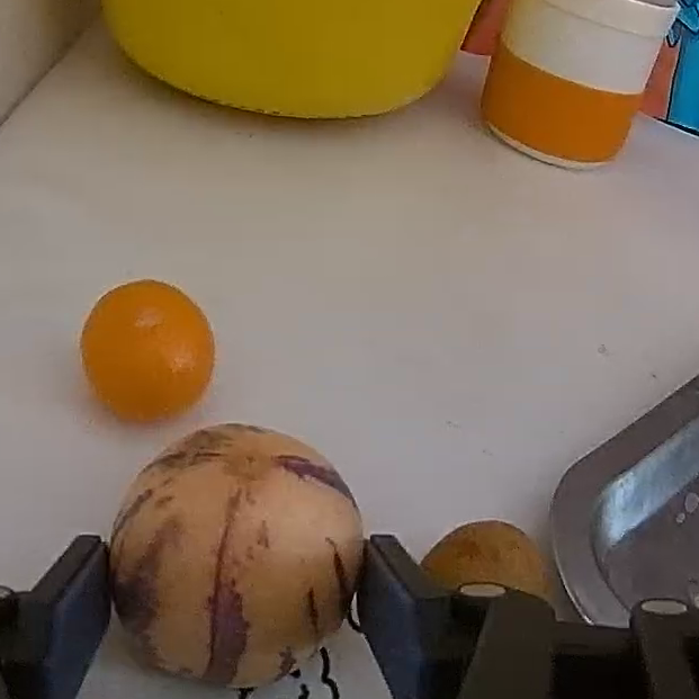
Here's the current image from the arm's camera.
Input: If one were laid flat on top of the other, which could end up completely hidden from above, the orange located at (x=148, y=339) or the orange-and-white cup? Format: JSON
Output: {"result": "the orange"}
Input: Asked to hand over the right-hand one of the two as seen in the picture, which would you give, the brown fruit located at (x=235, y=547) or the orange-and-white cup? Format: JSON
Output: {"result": "the orange-and-white cup"}
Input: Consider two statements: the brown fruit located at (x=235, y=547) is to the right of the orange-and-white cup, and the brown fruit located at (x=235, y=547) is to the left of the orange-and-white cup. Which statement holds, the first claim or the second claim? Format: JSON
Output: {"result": "the second claim"}
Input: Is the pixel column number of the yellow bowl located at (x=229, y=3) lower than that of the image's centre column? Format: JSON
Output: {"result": "yes"}
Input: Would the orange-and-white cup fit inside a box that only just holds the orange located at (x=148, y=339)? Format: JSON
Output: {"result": "no"}
